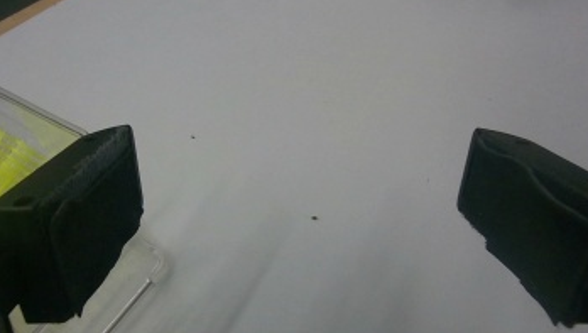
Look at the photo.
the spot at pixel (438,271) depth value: 0.154 m
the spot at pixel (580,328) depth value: 0.136 m
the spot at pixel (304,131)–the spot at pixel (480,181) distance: 0.138 m
